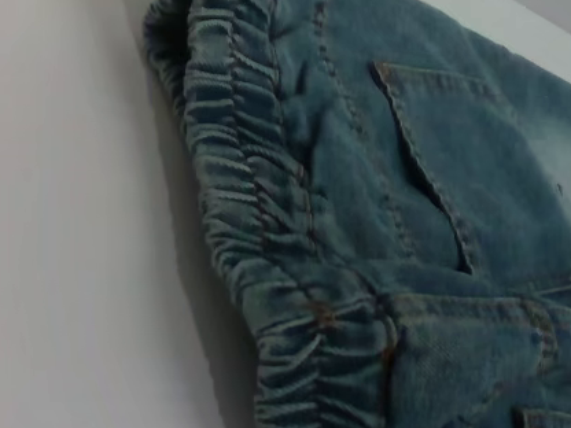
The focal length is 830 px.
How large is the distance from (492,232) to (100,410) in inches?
9.66

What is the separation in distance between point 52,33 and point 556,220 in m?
0.300

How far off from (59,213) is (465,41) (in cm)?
32.2

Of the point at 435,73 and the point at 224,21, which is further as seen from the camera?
the point at 435,73

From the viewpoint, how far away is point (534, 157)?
501 millimetres

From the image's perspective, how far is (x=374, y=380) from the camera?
28.3 cm

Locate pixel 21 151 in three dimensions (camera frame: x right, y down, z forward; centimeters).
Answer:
(-8.6, -2.0, 27.3)

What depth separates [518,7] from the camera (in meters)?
0.637

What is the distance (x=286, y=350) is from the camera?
0.882 feet

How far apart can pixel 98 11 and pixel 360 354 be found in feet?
0.549

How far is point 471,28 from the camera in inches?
21.96

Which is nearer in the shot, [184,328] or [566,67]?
[184,328]

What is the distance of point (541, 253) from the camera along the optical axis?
453 mm

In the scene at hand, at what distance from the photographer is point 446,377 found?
307 millimetres

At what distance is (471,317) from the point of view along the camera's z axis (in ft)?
1.074

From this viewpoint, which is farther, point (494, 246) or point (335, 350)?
point (494, 246)

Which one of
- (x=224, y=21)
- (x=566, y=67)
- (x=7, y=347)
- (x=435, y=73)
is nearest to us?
(x=7, y=347)

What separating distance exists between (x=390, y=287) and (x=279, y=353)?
62mm

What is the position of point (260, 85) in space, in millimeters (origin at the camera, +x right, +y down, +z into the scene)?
(-10, -51, 335)

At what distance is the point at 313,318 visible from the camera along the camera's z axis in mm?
278

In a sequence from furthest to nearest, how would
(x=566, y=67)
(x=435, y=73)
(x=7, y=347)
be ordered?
(x=566, y=67), (x=435, y=73), (x=7, y=347)

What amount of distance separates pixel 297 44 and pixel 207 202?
0.111m

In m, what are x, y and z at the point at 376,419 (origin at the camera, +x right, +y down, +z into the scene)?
(0.031, 0.069, 0.280)
